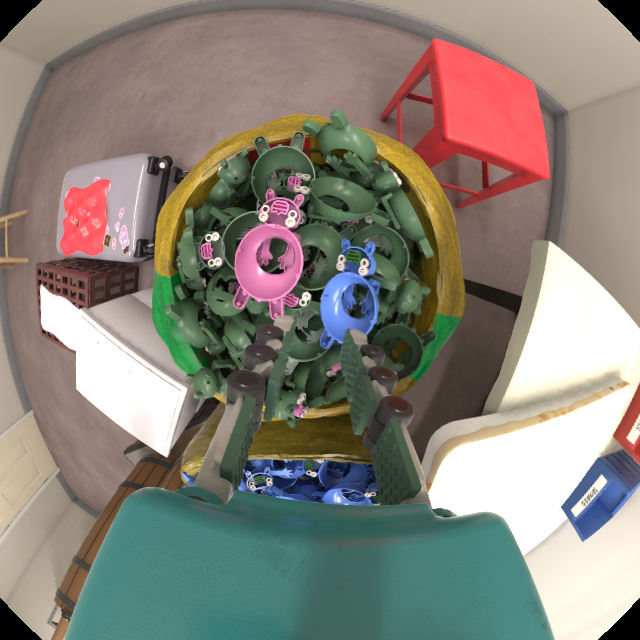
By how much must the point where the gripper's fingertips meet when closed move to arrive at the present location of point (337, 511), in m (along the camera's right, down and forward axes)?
(0.004, 0.019, -0.108)

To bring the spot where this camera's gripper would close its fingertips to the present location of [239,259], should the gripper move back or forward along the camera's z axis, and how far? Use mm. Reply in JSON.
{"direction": "forward", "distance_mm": 128}

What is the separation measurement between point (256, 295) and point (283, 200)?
110mm

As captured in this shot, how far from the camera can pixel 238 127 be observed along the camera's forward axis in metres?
0.677

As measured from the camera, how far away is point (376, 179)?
0.948 feet

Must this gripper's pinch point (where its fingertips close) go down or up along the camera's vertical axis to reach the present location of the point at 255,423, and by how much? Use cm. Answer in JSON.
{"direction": "down", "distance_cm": 2.1}

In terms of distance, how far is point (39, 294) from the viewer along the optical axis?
0.564m

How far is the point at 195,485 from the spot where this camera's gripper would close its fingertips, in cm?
10.5

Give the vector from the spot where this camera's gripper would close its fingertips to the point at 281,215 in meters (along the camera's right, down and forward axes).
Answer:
(-0.041, -0.132, 0.110)

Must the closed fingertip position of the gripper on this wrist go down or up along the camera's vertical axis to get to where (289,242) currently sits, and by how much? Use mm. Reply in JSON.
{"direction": "up", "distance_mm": 107}

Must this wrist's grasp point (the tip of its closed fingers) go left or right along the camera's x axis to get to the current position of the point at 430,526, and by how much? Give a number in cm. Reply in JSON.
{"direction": "right", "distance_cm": 2.2}

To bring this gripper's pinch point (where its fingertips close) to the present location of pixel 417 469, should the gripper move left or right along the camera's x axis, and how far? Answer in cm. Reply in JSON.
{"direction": "right", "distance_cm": 3.1}

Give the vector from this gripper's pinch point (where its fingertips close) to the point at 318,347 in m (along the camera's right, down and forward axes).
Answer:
(-0.001, 0.019, 0.207)

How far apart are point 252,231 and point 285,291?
0.077 m

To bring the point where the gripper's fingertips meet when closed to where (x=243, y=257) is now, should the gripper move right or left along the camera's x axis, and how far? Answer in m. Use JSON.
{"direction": "left", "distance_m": 0.088}

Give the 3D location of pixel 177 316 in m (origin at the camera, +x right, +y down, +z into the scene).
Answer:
(-0.200, -0.005, 0.321)

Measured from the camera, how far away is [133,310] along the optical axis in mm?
586

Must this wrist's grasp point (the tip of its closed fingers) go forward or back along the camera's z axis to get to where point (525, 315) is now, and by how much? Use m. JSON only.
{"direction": "forward", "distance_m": 0.021}

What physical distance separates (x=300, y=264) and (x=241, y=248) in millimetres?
71

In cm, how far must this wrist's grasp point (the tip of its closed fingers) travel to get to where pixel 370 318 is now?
16.6
